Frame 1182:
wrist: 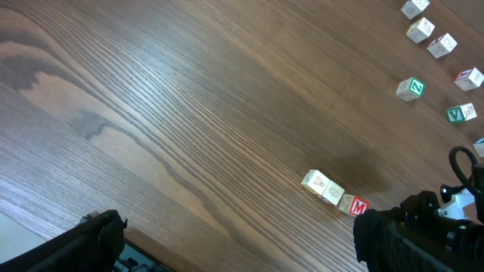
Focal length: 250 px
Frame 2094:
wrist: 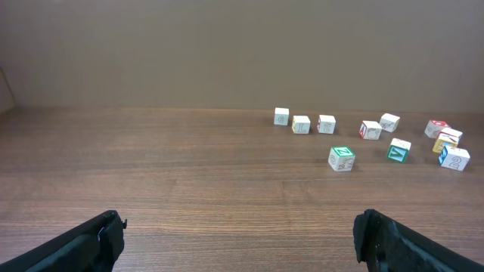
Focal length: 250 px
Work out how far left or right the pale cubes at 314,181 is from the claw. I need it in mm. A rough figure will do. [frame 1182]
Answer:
right 115 millimetres
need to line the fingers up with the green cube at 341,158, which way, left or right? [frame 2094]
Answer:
right
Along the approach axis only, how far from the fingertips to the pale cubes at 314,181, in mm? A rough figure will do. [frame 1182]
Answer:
250 millimetres
